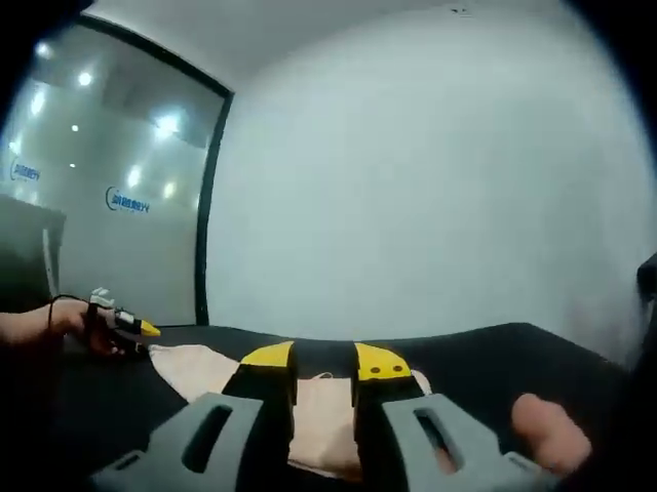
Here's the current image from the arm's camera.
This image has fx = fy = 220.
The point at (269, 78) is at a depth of 0.988 metres.
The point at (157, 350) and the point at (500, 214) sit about 0.909 metres from each other.
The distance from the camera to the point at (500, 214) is 0.423 metres.
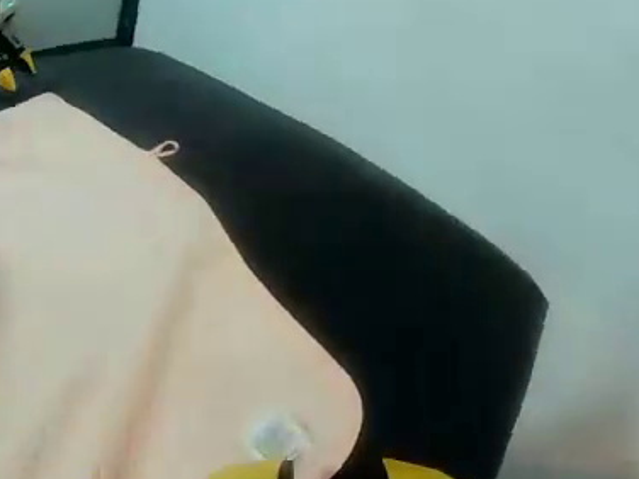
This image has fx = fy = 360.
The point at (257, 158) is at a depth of 0.437 metres.
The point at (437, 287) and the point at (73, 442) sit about 0.325 metres from each other.
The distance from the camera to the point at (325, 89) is 0.555 metres.
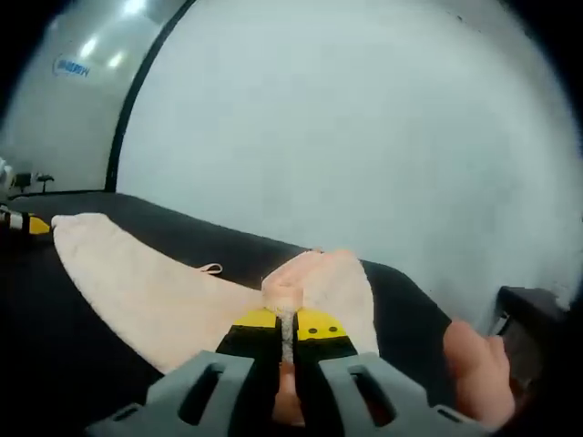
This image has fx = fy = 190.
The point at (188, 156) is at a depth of 0.558 metres.
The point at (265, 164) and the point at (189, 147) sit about 0.289 metres from each other.
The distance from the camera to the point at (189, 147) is 0.553 metres.
